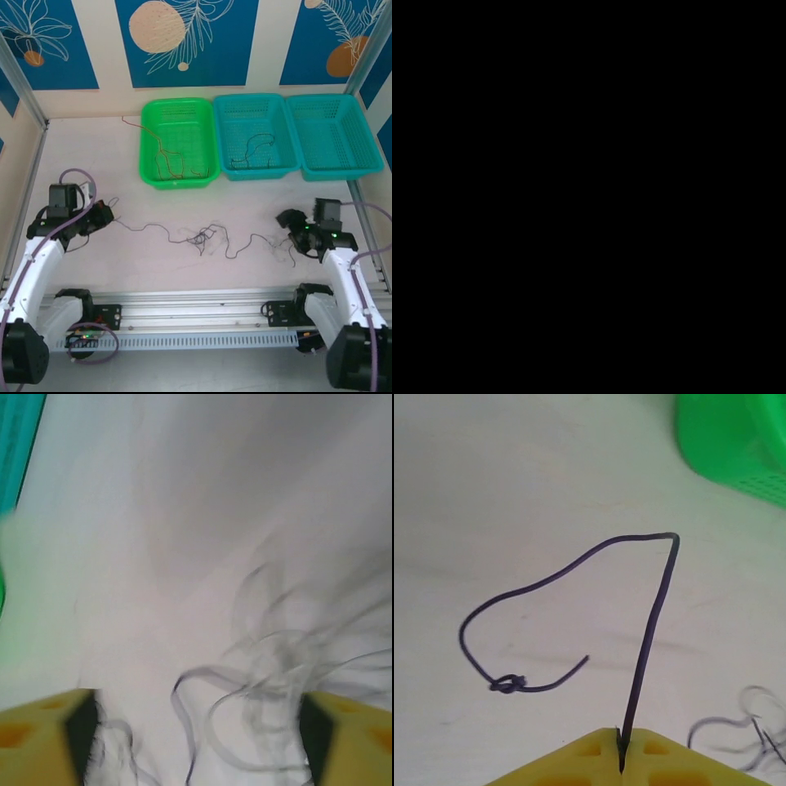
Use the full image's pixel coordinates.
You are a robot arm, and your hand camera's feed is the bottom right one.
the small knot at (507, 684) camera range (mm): 203
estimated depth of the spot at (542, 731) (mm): 211
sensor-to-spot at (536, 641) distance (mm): 214
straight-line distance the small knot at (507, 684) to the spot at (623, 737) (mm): 130
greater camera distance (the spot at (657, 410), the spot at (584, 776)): spot at (657, 410)
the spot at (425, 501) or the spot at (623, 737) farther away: spot at (425, 501)
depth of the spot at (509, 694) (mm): 205
